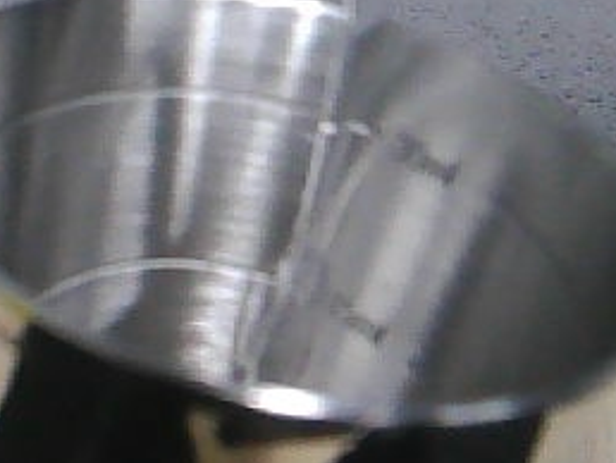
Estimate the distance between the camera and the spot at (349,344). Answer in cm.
The camera is 9.5 cm from the spot at (349,344).
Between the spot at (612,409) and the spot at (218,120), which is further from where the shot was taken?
The spot at (612,409).
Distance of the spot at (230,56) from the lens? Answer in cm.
About 9.2 cm from the camera.
